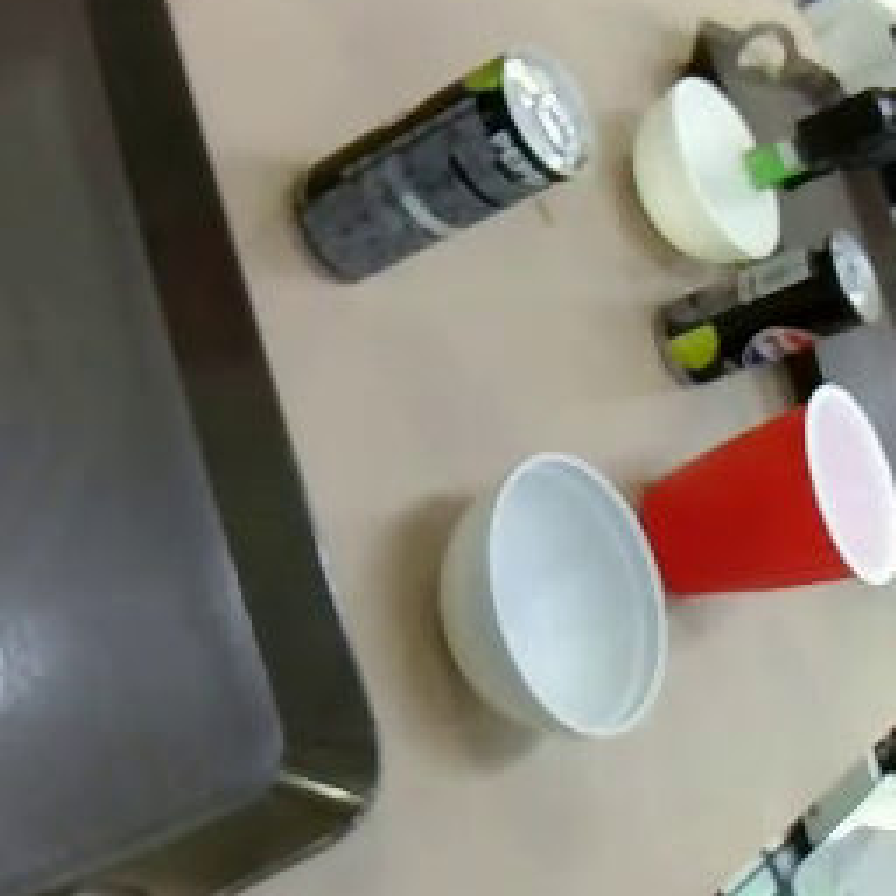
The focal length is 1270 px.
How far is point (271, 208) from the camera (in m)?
0.48
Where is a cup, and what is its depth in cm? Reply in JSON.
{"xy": [796, 505], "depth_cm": 54.3}
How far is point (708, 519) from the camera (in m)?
0.58
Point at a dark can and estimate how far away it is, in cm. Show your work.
Pixel: (498, 138)
Endpoints: (413, 113), (475, 223)
Size in the image = √((475 - 413)² + (223 - 113)²) = 126 px
True size ≈ 4.5 cm
Depth = focal length · true size / size in the image = 1270 · 4.5 / 126 = 45.4 cm
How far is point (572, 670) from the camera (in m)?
0.53
